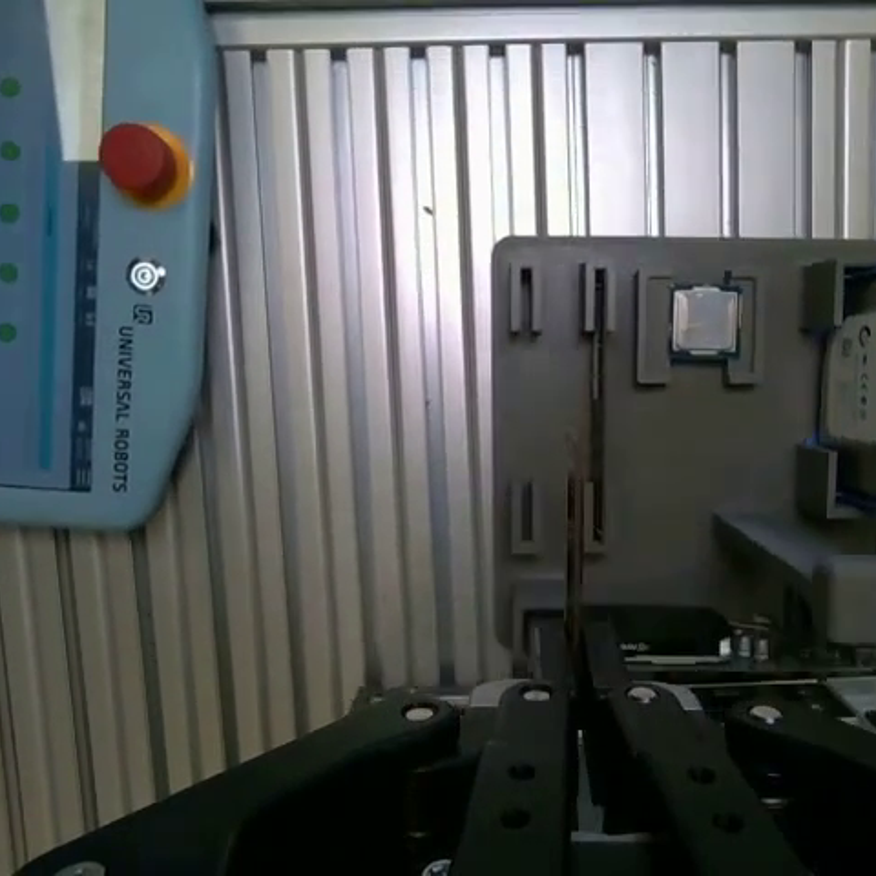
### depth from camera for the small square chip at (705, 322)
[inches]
14.1in

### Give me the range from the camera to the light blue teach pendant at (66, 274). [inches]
13.1in

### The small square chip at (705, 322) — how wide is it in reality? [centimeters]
3.3cm

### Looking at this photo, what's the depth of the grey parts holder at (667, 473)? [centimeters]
37.6cm

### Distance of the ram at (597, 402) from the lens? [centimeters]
36.8cm

